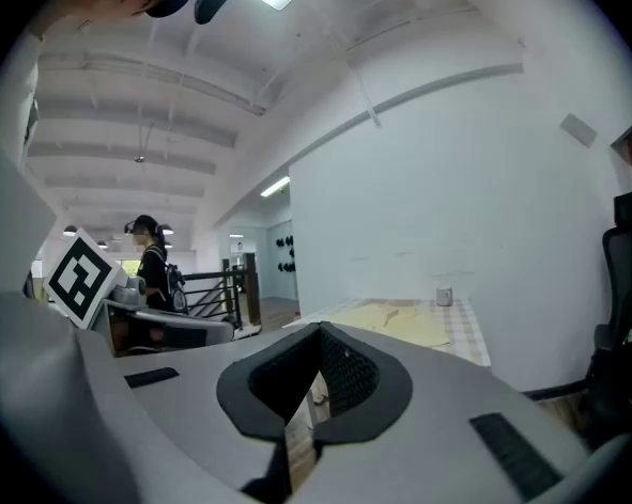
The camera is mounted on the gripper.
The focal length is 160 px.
depth to the point at (234, 171) - 9 ft.
the point at (293, 160) observed depth - 5 ft.
which farther the point at (182, 155) vs the point at (189, 116) - The point at (182, 155).
closer one (the point at (211, 151), the point at (352, 156)) - The point at (352, 156).
the point at (267, 224) depth estimate - 16 ft.
measured distance the point at (293, 160) to the point at (211, 151) - 9 ft.
